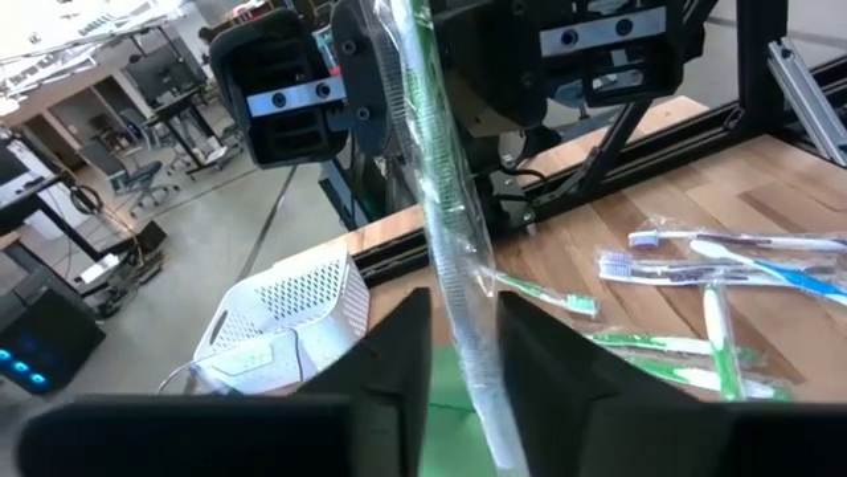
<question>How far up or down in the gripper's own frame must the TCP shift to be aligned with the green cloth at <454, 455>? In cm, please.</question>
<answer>It's 22.9 cm down in the gripper's frame.</answer>
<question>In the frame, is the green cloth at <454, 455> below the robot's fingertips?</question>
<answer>Yes.</answer>
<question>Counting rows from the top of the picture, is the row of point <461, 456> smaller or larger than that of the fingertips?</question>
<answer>The row number is larger for point <461, 456>.</answer>
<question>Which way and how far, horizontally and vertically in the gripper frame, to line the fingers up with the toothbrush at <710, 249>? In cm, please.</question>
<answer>Move 25.4 cm right and 8.7 cm down.</answer>
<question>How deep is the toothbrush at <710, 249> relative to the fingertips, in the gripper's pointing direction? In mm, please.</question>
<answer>276 mm from the fingertips.</answer>
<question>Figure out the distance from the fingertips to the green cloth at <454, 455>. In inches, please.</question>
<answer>Around 11.3 in, I'd say.</answer>
